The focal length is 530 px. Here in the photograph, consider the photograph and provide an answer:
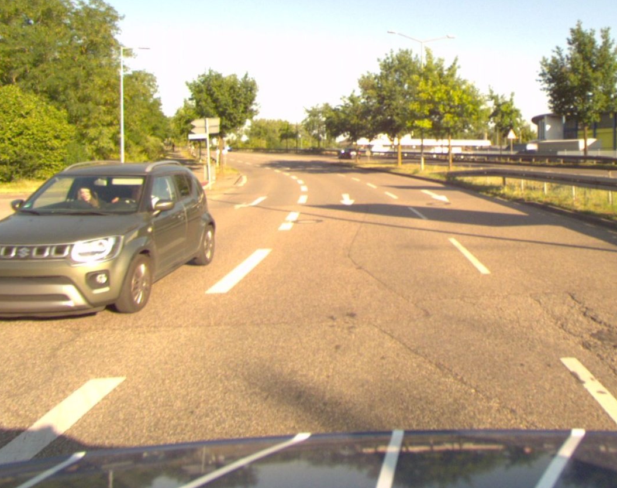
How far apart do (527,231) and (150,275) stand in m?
7.61

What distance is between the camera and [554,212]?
12.3 meters

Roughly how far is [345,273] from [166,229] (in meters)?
2.59

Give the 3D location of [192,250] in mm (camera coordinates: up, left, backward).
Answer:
(-49, 1548, -7956)

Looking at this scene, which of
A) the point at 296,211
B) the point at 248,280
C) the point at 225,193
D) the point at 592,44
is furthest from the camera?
the point at 592,44

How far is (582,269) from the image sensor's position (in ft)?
23.2

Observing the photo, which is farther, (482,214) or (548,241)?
(482,214)

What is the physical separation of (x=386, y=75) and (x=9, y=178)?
1008 inches

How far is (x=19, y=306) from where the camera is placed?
564cm

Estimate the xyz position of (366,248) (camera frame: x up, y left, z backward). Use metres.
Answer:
(-0.06, -1.15, -10.00)

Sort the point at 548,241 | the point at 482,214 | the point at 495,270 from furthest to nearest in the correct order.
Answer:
the point at 482,214 → the point at 548,241 → the point at 495,270

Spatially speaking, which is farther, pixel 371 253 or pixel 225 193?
pixel 225 193

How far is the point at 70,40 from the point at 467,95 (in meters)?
31.3

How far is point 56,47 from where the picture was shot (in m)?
38.3

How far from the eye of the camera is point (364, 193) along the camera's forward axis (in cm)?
2202

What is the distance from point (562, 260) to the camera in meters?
7.67

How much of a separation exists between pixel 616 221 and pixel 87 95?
124 feet

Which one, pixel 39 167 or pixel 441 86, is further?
pixel 39 167

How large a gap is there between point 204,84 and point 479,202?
30395 mm

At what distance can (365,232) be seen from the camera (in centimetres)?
1190

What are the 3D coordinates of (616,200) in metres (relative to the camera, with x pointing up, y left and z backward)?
(0.96, -7.27, -11.50)

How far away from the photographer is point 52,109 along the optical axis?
115 ft

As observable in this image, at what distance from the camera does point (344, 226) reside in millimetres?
13041
